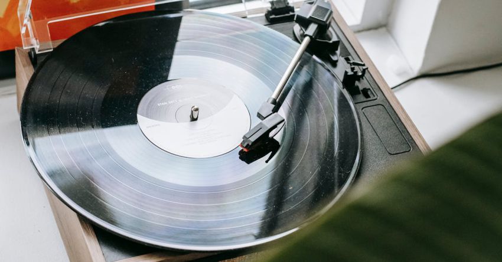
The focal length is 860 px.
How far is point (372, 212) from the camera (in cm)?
35.7
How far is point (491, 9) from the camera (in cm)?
90.1
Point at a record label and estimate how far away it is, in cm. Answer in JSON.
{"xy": [187, 131], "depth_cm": 74.8}
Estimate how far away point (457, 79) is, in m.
0.946
